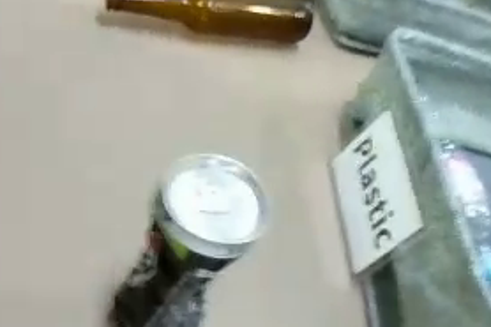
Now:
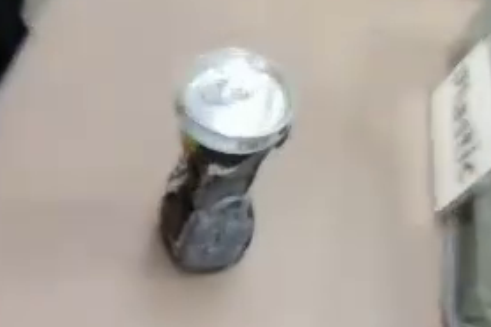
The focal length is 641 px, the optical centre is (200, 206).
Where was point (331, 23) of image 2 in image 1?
[228, 92]
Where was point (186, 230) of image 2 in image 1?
[152, 322]
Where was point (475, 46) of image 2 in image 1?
[378, 117]
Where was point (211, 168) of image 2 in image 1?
[198, 272]
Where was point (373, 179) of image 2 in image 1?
[292, 247]
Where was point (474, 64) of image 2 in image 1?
[378, 134]
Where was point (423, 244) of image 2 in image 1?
[345, 305]
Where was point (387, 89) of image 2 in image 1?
[289, 156]
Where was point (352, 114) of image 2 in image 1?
[262, 184]
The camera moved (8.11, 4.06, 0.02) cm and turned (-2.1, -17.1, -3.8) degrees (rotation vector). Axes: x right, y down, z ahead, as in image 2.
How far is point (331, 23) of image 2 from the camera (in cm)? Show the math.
In image 1: (228, 92)
Lens distortion: too large to triangulate
Depth ≈ 50.9 cm
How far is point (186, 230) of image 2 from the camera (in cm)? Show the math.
In image 1: (152, 322)
Lens distortion: small
Corrected for the turn = (152, 322) rotated by (2.1, 17.1, 3.8) degrees = (338, 303)
Disparity in x = 338 − 186 = 152 px
Pixels from centre = 338 − 200 = 138 px
Depth = (focal length × move right − pixels from centre × move ahead) / disparity = (641 × 8.11 − 138 × 0.02) / 152 = (5198.51 − 2.76) / 152 = 5195.75 / 152 = 34.2 cm
